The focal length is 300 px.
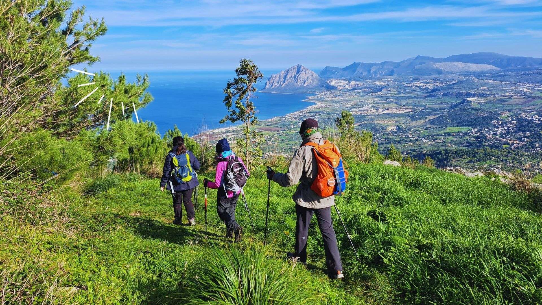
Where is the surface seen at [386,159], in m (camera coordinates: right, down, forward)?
(6.18, 0.37, 15.91)

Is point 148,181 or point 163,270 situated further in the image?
point 148,181

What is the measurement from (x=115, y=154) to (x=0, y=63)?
9.93ft

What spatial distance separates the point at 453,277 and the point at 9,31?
899cm

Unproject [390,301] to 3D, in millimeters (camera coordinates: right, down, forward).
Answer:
(1418, 1766, 3516)

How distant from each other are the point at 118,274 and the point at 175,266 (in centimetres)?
69

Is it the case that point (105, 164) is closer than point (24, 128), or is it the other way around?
point (24, 128)

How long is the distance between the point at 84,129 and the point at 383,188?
7809mm

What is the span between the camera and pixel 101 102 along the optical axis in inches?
324

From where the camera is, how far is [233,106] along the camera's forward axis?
51.9 ft

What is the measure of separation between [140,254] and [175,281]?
37.7 inches

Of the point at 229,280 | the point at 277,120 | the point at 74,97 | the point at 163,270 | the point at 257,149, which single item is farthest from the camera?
the point at 277,120

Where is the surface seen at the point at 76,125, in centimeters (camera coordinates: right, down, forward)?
(-515, -72, 783)

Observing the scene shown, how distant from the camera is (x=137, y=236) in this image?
5.12m

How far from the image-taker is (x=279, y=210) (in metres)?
6.64

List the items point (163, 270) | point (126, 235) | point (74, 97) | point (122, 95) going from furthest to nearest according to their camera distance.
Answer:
point (122, 95) > point (74, 97) > point (126, 235) > point (163, 270)

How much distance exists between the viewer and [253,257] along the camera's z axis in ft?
9.95

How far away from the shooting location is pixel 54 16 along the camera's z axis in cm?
842

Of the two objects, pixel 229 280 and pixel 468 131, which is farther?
pixel 468 131

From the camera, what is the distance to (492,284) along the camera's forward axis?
318 centimetres

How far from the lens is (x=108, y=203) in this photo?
768 centimetres

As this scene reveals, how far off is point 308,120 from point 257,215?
3.21 metres

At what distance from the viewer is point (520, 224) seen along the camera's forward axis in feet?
17.3
